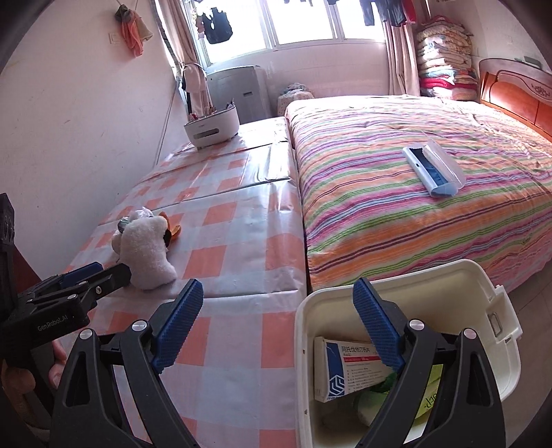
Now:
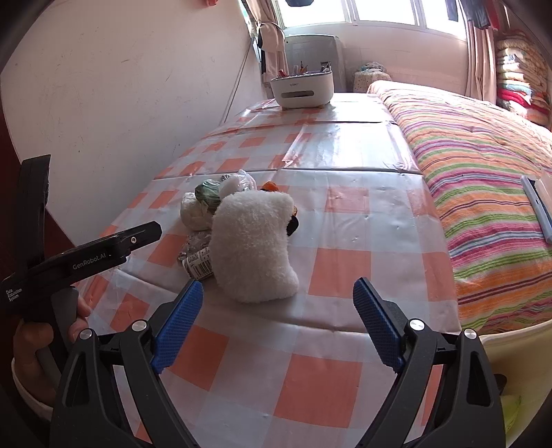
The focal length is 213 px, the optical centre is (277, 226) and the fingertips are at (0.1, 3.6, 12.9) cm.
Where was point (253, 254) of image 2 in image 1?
[140, 255]
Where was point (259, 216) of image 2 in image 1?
[142, 231]
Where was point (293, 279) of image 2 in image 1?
[170, 269]
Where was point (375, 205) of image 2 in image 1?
[239, 212]
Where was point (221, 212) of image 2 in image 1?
[123, 234]
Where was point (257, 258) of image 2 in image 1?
[142, 257]
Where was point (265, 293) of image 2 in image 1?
[153, 280]
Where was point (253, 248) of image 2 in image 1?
[139, 251]
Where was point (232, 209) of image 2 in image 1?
[128, 230]
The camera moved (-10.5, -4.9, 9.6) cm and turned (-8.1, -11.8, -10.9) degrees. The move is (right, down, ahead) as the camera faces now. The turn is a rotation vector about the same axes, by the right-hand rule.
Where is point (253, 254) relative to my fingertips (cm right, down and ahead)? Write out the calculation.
Match in image 1: (140, 255)
Lens distortion: too large to triangulate
Depth ≈ 16.3 cm
Right of the camera = (x - centre x) * depth / focal length = (253 - 277) * 16.3 / 213 = -1.8 cm
Down from the camera = (y - centre y) * depth / focal length = (254 - 226) * 16.3 / 213 = 2.1 cm
Offset = (right, down, depth) - fingertips = (-1.8, 2.1, 16.3) - (0.1, 3.6, 12.9) = (-1.9, -1.5, 3.4) cm
Would the fingertips close on that exact spot? no
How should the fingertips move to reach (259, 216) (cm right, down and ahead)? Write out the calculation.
Match in image 1: (142, 231)
Lens distortion: too large to triangulate
Depth ≈ 16.9 cm
Right of the camera = (x - centre x) * depth / focal length = (259 - 277) * 16.9 / 213 = -1.4 cm
Down from the camera = (y - centre y) * depth / focal length = (216 - 226) * 16.9 / 213 = -0.8 cm
Offset = (right, down, depth) - fingertips = (-1.4, -0.8, 16.9) - (0.1, 3.6, 12.9) = (-1.5, -4.4, 4.0) cm
Would the fingertips close on that exact spot? no
